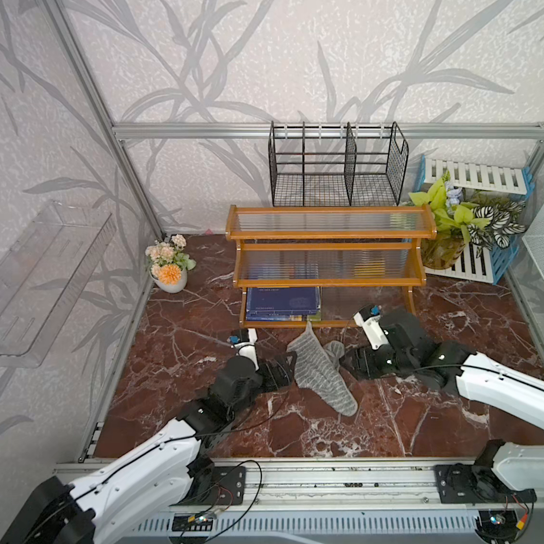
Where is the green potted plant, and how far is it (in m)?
(460, 222), 0.924 m
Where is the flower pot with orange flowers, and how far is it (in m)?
(169, 265), 0.993 m
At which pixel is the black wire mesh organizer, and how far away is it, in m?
(311, 166), 1.070 m
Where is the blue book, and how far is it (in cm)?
(303, 304), 99.5 cm
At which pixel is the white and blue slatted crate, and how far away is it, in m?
(515, 185), 0.975 m
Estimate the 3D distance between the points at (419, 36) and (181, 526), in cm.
118.5
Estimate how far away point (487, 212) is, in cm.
89.4
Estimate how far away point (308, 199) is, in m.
1.18
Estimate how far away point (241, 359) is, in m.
0.66
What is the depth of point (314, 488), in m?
0.76
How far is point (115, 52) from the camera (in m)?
0.83
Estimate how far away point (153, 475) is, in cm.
51.4
